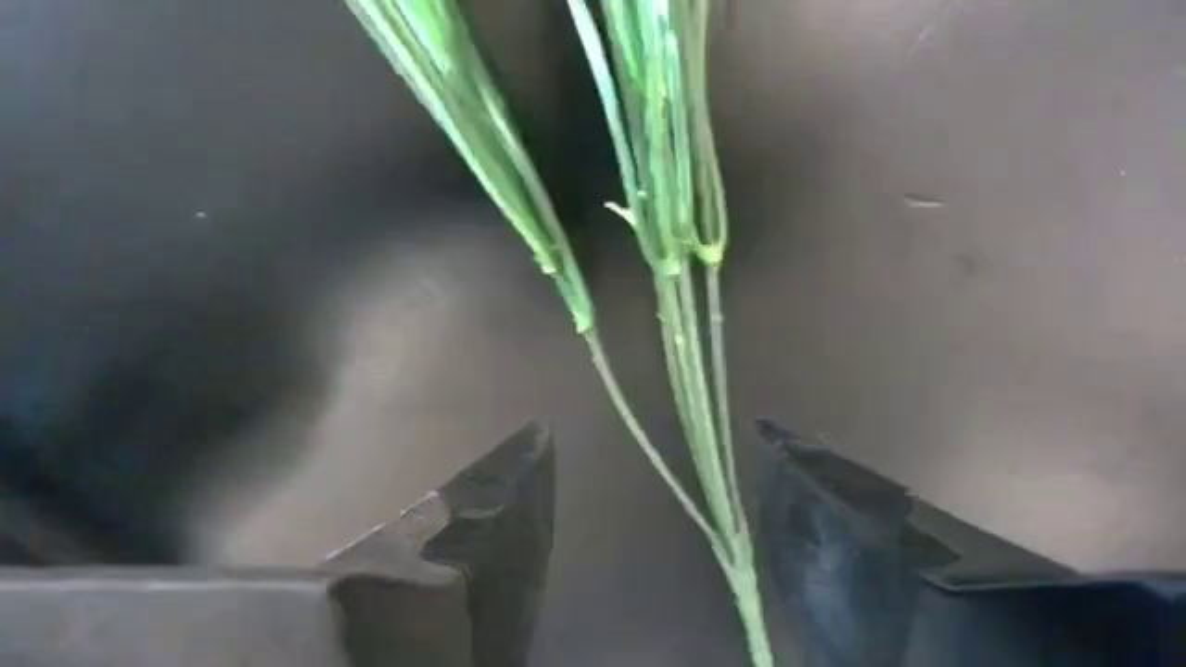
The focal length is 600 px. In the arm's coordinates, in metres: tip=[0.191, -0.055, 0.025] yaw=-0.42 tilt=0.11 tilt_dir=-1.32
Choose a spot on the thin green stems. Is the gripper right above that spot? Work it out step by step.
Thin green stems: at (671, 352)
Spot straight below the gripper: (633, 362)
Error right in the picture: about 0.008 m
Error up in the picture: about 0.005 m
Picture right, in the arm's axes = (cos(yaw), sin(yaw)) = (cos(-0.42), sin(-0.42)) = (0.913, -0.408)
Picture up, in the arm's axes = (-sin(yaw), cos(yaw)) = (0.408, 0.913)
Move = error right * picture right + error up * picture up = 0.008 * (0.913, -0.408) + 0.005 * (0.408, 0.913) = (0.009, 0.001) m
New position = tip + move = (0.191, -0.055) + (0.009, 0.001) = (0.200, -0.054) m
Distance to move = sqrt(0.009^2 + 0.001^2) = 0.009 m
Lined up (within 0.02 m)? 0.009 < 0.02, so yes
